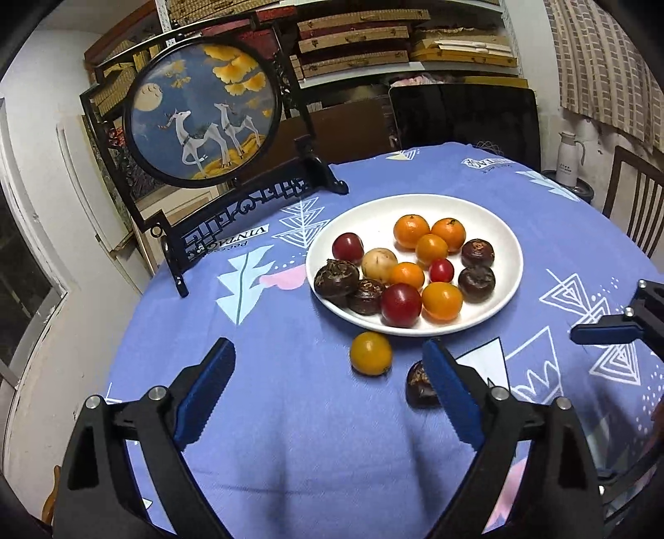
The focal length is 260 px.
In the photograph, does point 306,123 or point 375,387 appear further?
point 306,123

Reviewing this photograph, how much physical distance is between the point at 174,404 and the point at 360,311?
19.6cm

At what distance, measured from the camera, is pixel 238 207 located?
467 millimetres

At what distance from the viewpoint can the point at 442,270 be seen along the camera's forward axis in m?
0.241

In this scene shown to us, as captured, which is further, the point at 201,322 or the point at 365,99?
the point at 365,99

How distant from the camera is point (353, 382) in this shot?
0.207 metres

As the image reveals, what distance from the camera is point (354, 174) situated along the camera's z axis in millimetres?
591

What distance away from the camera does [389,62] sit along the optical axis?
0.897m

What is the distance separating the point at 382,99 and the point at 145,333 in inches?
50.02

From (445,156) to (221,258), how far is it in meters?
0.568

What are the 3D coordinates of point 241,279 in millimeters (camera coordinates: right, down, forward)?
(-129, 10, 364)

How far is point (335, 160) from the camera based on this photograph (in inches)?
45.56

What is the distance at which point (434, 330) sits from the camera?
0.609 ft

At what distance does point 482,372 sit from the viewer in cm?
17.7

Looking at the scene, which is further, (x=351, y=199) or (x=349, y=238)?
(x=351, y=199)

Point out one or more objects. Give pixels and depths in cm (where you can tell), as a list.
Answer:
- white jug (570, 160)
- tabletop (291, 415): 19.5 cm
- chair (637, 207)
- round deer screen (203, 110): 34.6 cm

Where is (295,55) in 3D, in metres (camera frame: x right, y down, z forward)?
(-0.152, -1.002, 0.852)

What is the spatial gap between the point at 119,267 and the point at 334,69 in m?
1.492
